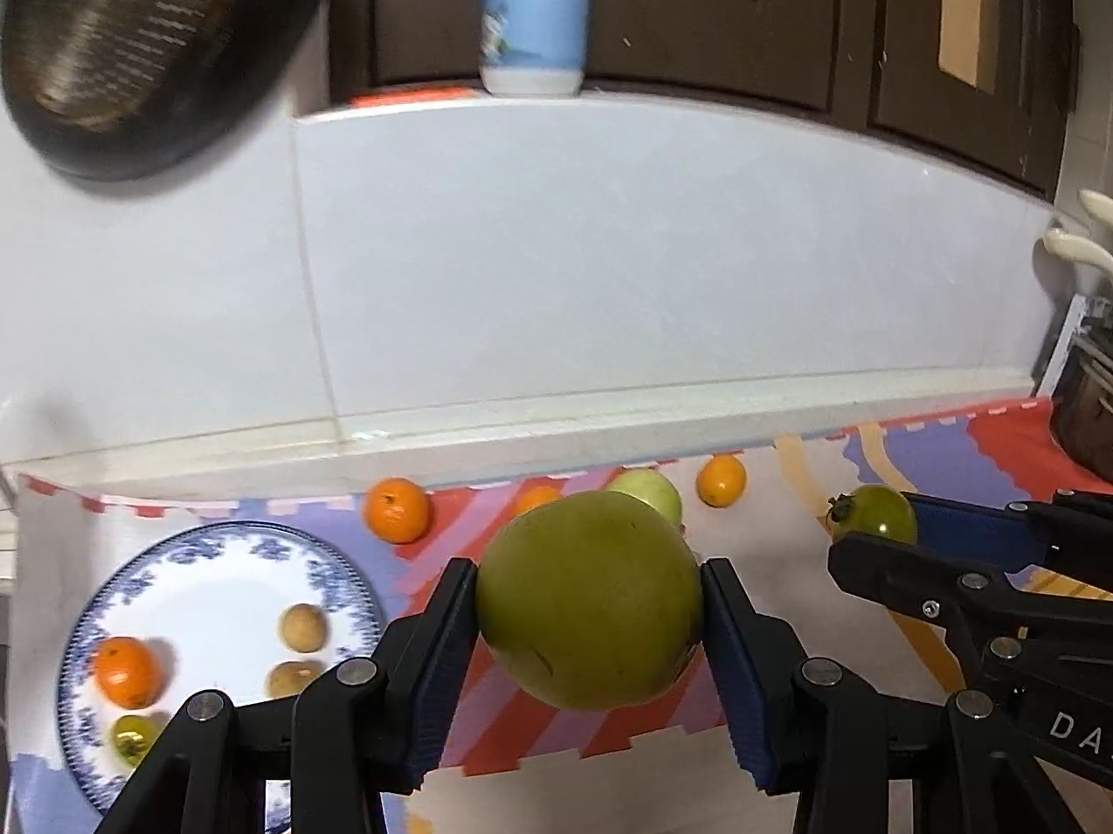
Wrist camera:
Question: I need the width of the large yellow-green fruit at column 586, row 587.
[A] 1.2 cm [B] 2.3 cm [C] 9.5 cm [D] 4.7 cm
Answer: D

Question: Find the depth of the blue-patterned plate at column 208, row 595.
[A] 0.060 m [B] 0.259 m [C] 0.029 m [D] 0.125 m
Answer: B

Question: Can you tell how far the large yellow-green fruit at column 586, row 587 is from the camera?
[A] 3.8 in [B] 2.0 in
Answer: A

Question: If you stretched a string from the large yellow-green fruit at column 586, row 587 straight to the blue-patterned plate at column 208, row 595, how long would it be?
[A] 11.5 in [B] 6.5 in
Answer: A

